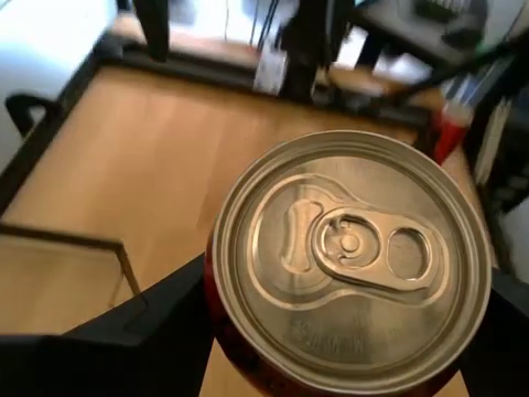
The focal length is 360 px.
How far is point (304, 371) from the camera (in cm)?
6.7
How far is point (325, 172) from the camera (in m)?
0.085
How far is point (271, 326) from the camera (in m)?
0.070
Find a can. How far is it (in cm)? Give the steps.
Location: (349, 257)
Opposite edges: (206, 263), (490, 263)
Size in the image = 490 - 206 = 284 px
Real size ≈ 6.1 cm
Distance = focal length · real size / size in the image = 360 · 6.1 / 284 = 7.7 cm
